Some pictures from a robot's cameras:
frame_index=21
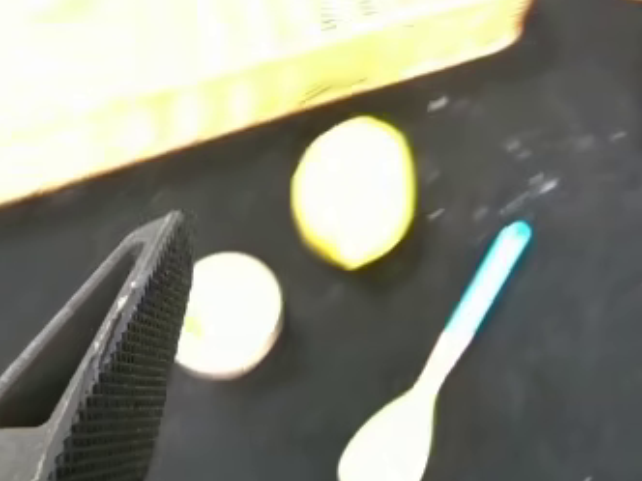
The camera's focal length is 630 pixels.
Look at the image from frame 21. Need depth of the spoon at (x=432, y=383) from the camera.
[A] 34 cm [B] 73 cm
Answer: A
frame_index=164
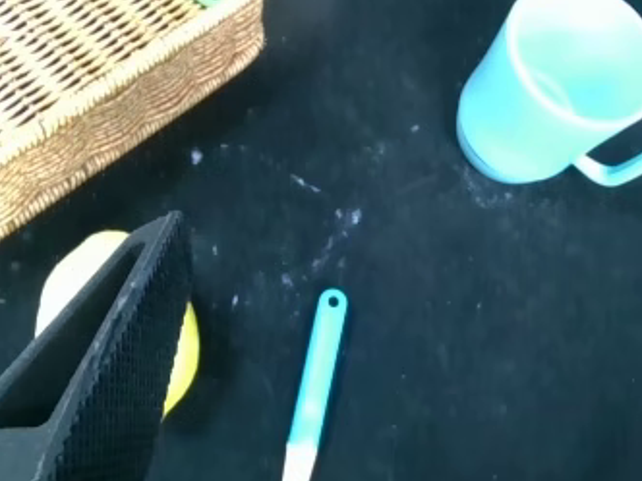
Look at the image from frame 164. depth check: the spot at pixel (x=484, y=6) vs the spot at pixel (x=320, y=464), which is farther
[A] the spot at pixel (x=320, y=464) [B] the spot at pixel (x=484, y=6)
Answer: B
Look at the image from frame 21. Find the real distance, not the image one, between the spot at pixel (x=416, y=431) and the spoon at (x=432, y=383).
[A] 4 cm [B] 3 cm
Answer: B
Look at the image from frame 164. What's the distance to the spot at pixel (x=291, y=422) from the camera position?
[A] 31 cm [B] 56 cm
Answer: A
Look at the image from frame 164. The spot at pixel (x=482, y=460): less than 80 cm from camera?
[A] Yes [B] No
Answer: A
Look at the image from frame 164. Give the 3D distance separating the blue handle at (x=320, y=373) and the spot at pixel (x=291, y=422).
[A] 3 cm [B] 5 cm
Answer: A
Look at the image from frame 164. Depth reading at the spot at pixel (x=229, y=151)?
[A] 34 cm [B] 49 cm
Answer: A
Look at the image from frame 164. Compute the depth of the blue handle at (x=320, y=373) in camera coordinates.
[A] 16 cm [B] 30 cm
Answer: B
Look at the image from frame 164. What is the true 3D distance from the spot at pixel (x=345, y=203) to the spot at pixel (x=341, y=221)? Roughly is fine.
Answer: 1 cm
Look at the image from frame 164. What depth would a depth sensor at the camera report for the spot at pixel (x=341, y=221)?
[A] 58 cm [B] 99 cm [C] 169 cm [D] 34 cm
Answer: D
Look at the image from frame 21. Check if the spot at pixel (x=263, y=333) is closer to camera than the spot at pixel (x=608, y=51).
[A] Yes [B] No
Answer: A
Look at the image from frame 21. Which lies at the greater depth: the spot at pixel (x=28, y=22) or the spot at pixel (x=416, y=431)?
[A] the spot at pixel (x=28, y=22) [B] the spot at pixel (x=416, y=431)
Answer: A
